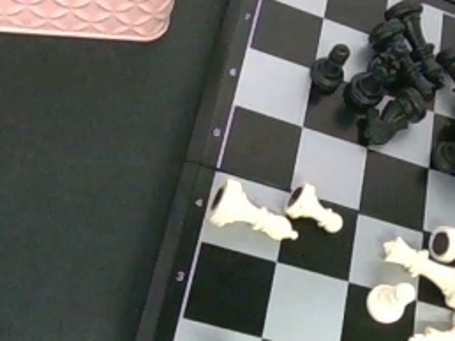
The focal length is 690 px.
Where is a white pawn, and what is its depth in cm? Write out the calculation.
Location: (304, 205)
Opposite edges: (289, 196), (339, 215)
Size in the image = sqrt((339 - 289)**2 + (215 - 196)**2) = 53 px
Physical size ~ 2.3 cm
Distance = focal length * physical size / size in the image = 690 * 2.3 / 53 = 29.9 cm
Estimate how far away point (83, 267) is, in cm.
26.9
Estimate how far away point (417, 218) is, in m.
0.309
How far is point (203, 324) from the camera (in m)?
0.260
